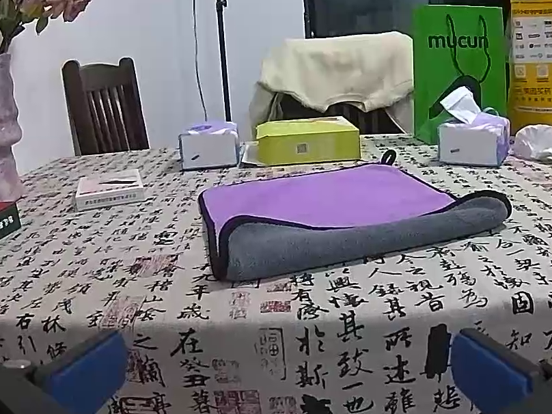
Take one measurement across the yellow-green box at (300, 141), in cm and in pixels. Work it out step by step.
Physical span ≈ 17.3 cm
Opposite edges: (257, 144), (359, 137)
Span in the image = √((359 − 257)² + (144 − 137)²) = 102 px
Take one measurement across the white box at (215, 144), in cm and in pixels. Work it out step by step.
Physical span ≈ 10.3 cm
Opposite edges: (180, 147), (239, 143)
Span in the image = √((239 − 180)² + (147 − 143)²) = 59 px
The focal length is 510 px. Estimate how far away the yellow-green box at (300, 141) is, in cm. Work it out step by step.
Depth = focal length × physical span ÷ span in the image = 510 × 17.3 ÷ 102 = 86.5 cm
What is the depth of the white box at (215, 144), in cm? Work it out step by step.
Depth = focal length × physical span ÷ span in the image = 510 × 10.3 ÷ 59 = 89.0 cm
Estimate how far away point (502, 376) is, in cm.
10.9
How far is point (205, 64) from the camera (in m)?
2.143
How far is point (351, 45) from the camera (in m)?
1.789
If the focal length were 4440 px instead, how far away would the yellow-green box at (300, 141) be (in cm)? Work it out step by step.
Depth = focal length × physical span ÷ span in the image = 4440 × 17.3 ÷ 102 = 753.1 cm
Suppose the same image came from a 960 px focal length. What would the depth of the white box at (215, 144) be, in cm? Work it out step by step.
Depth = focal length × physical span ÷ span in the image = 960 × 10.3 ÷ 59 = 167.6 cm
